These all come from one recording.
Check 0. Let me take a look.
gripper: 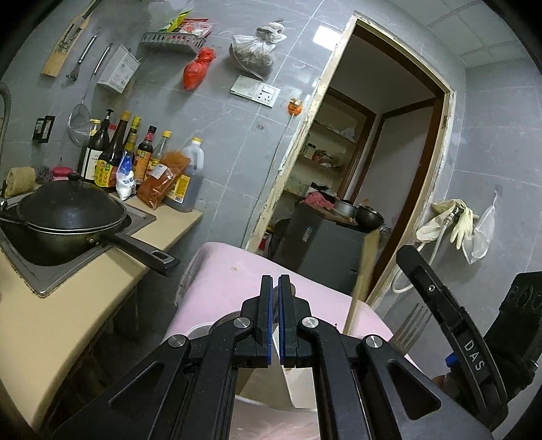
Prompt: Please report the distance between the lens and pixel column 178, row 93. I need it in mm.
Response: 615 mm.

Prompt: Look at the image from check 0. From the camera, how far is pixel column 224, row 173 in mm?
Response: 726 mm.

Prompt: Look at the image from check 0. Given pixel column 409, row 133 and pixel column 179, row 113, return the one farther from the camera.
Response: Pixel column 409, row 133.

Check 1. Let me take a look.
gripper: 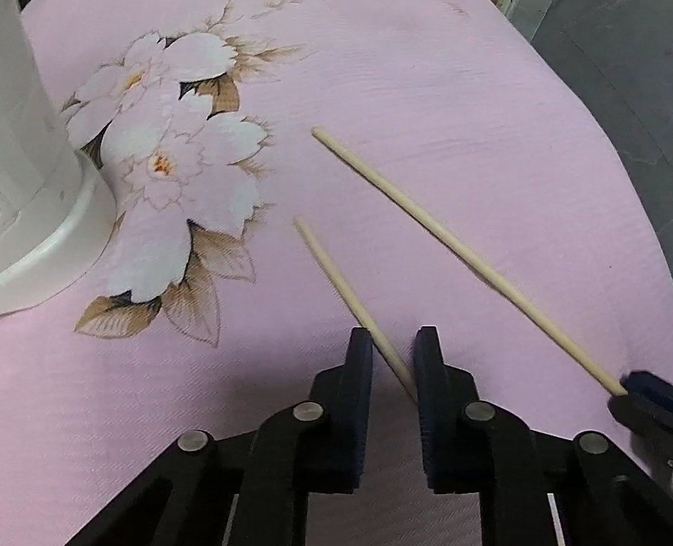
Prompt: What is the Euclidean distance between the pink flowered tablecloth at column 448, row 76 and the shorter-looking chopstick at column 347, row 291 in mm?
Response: 145 mm.

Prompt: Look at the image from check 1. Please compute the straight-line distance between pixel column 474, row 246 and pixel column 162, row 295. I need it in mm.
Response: 119 mm.

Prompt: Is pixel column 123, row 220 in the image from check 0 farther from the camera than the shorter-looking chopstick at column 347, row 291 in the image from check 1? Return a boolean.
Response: True

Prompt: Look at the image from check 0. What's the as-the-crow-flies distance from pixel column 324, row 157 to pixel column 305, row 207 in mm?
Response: 833 mm.

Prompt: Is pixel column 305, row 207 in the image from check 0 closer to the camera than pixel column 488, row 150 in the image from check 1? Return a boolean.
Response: False

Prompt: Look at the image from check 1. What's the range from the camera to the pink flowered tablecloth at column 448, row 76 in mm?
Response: 188 mm.

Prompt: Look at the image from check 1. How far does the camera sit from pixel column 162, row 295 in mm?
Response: 121 mm.

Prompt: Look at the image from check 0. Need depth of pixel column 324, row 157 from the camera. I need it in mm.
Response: 2011 mm.

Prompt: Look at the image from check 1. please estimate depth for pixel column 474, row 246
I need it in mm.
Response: 142 mm.

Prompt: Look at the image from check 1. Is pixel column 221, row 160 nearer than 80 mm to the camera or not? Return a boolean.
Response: False

